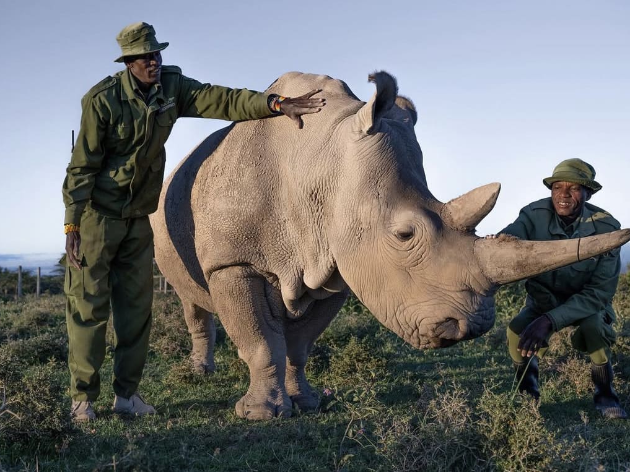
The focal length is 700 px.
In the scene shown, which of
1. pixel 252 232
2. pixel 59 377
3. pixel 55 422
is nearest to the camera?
pixel 55 422

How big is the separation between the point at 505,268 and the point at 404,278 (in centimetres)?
59

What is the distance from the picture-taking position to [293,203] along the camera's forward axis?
4.76 metres

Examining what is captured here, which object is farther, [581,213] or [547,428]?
[581,213]

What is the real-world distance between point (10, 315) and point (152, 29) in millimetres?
6602

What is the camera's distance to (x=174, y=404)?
5460 mm

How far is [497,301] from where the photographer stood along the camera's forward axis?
11.1 m

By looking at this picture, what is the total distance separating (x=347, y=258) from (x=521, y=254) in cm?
106

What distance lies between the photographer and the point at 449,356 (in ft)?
24.1

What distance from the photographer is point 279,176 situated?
486cm

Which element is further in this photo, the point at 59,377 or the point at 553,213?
the point at 59,377

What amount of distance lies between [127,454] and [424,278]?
73.2 inches

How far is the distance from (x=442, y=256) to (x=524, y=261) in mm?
451

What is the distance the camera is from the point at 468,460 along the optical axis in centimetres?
357

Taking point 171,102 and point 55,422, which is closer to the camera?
point 55,422

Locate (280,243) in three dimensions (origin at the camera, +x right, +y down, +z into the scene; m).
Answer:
(-0.24, 0.05, 4.86)

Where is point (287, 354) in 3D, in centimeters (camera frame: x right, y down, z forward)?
(-22, 94, 559)

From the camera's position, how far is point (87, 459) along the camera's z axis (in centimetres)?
374

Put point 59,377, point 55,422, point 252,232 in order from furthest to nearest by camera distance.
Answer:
point 59,377
point 252,232
point 55,422

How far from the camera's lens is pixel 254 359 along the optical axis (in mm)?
5032

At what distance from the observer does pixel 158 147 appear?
16.5ft

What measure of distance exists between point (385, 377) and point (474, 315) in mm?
2374

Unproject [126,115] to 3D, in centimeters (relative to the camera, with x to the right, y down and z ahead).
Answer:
(-130, -83, 489)
